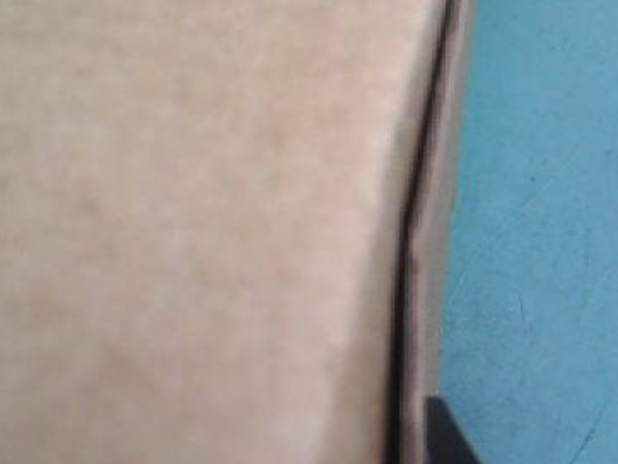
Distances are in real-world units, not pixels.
> I'd like to know the distance between pixel (591, 299) and pixel (542, 454).
It's about 6.3 cm.
> Guess how far pixel (579, 5) is from the lens.
It's about 37.4 cm away.
> please estimate depth for pixel (472, 98)
Looks like 36.1 cm.
